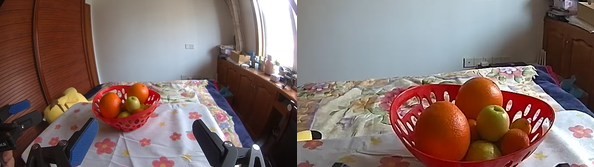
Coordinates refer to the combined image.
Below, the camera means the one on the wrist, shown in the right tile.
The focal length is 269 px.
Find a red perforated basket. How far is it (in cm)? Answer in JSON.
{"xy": [508, 165], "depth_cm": 31.6}
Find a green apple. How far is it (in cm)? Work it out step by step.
Position in the image: (492, 121)
Edge pixels: (492, 104), (492, 142)
Size in the image = 142 - 104 = 38 px
Physical size ≈ 5.4 cm
Depth = focal length · physical size / size in the image = 269 · 5.4 / 38 = 38.2 cm
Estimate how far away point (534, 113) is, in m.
0.426
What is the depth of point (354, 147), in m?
0.464
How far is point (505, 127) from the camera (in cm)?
37.7
